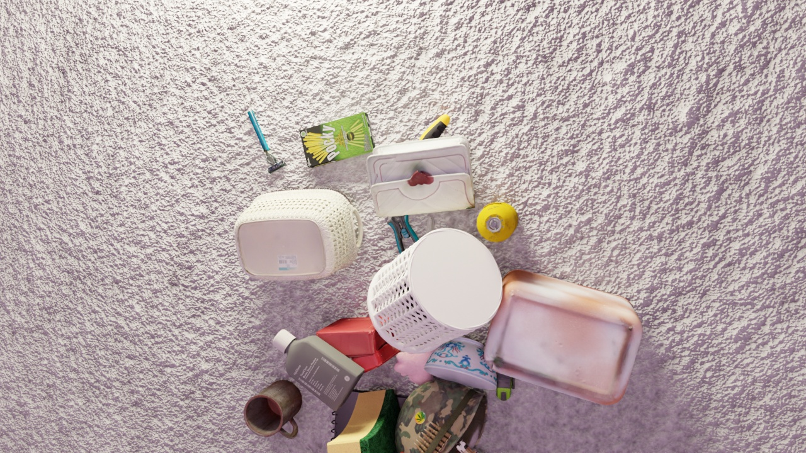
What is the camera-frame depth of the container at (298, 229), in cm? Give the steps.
Opposite edges: (235, 234), (363, 234)
Physical span across the line of sight ≈ 26.3 cm
Apparent span = 363 - 235 = 128 px
Focal length ≈ 580 px
Distance = focal length × physical span / apparent span = 580 × 26.3 / 128 = 119.2 cm
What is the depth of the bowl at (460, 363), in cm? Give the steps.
Opposite edges: (424, 365), (496, 387)
Physical span across the line of sight ≈ 14.7 cm
Apparent span = √((496 - 424)² + (387 - 365)²) = 75 px
Distance = focal length × physical span / apparent span = 580 × 14.7 / 75 = 113.7 cm
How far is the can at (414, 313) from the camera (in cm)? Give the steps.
Opposite edges: (404, 271), (404, 340)
Physical span across the line of sight ≈ 14.2 cm
Apparent span = 340 - 271 = 69 px
Distance = focal length × physical span / apparent span = 580 × 14.2 / 69 = 119.4 cm
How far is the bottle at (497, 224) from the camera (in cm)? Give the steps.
Opposite edges: (476, 222), (518, 222)
Physical span across the line of sight ≈ 7.8 cm
Apparent span = 518 - 476 = 42 px
Distance = focal length × physical span / apparent span = 580 × 7.8 / 42 = 107.7 cm
